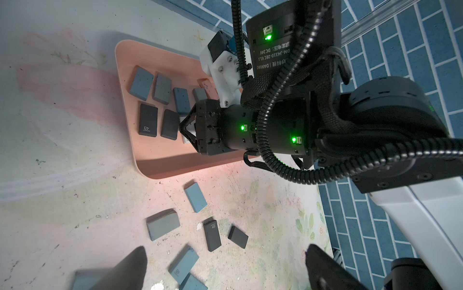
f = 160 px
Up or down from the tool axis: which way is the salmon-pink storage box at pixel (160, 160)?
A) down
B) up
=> A) down
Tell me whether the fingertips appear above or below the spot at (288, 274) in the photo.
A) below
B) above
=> B) above
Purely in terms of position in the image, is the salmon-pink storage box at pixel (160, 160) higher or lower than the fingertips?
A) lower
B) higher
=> B) higher
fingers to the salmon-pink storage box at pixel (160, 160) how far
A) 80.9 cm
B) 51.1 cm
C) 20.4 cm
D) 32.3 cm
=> C) 20.4 cm
